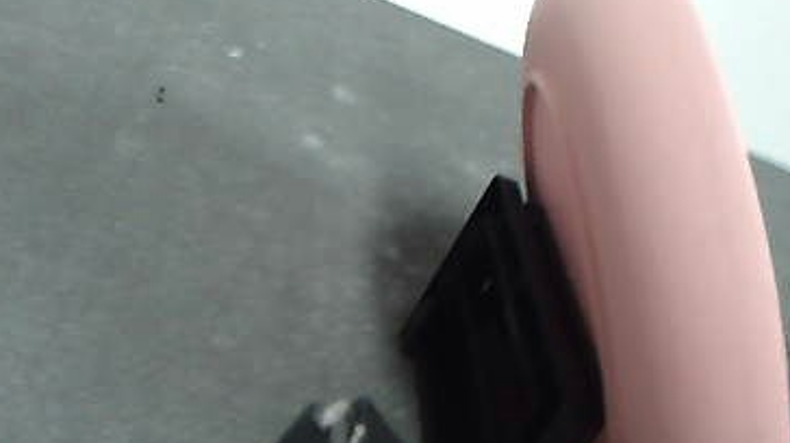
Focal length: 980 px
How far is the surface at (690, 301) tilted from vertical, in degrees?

9

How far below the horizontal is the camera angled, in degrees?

28

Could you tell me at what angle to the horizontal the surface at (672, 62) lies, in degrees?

57

